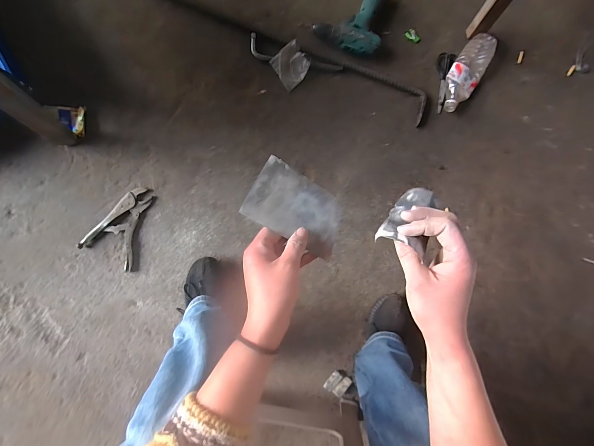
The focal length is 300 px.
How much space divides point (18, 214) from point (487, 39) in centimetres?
127.8

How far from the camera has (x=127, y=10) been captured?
0.772 meters

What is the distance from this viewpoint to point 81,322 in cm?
76.8

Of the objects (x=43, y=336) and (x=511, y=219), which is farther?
(x=511, y=219)

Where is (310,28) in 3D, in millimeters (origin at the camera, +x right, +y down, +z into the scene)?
(34, -498, 771)

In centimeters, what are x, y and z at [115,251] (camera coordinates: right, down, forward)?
(-46.6, 7.2, 77.2)

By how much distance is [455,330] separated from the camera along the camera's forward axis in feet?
0.955

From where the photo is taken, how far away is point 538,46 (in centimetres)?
80.1

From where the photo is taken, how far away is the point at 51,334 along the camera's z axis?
760 millimetres

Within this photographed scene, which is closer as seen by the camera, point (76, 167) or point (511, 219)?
point (76, 167)

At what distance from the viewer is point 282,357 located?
792mm

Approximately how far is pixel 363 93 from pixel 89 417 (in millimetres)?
1103

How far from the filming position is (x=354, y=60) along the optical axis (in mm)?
785

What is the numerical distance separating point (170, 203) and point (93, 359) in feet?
1.455

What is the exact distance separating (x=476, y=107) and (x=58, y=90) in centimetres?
106.5

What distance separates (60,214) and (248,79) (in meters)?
0.596

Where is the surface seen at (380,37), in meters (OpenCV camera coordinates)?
(0.221, -0.489, 0.791)

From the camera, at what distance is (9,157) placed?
0.757 m

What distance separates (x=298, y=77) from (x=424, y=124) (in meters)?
0.359

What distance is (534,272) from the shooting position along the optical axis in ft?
2.787
